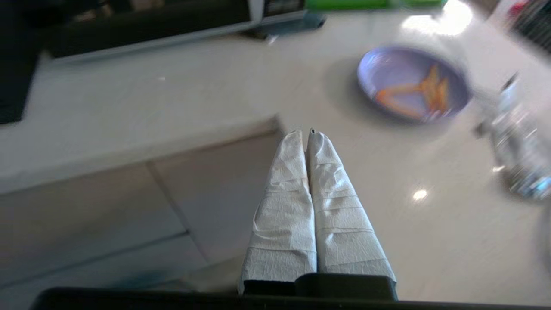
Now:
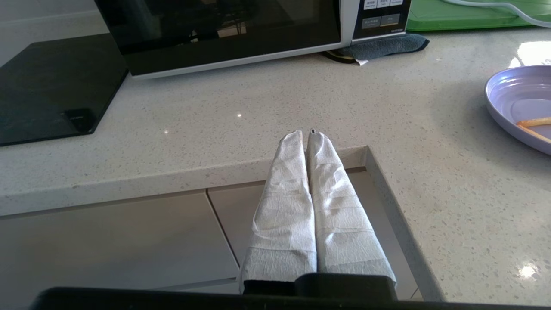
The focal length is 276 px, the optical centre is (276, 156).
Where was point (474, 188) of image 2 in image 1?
[347, 140]
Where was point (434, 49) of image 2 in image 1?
[329, 27]
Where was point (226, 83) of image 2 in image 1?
[151, 61]
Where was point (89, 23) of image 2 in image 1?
out of view
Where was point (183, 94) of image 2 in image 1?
[110, 73]
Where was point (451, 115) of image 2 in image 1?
[337, 85]
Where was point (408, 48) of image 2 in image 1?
[308, 27]
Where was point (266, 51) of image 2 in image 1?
[186, 30]
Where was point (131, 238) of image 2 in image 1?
[82, 210]
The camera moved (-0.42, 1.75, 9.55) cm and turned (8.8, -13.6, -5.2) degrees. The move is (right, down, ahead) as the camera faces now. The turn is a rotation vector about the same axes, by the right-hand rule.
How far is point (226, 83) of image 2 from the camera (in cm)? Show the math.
Match in image 1: (151, 61)
Lens distortion: small
Without the rotation = (151, 61) rotated by (-8.8, 13.6, 5.2) degrees = (233, 104)
Disparity in y = 104 - 83 = 21 px
Pixels from centre = 104 - 156 = -52 px
Depth = (focal length · move down - pixels from centre · move ahead) / disparity = (276 · 1.75 - (-52) · 9.55) / 21 = (483 - (-496.6)) / 21 = 979.6 / 21 = 46.6 cm
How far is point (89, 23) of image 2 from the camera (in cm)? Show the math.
Match in image 1: out of view, so can't triangulate
Depth by eye ≈ 75.3 cm
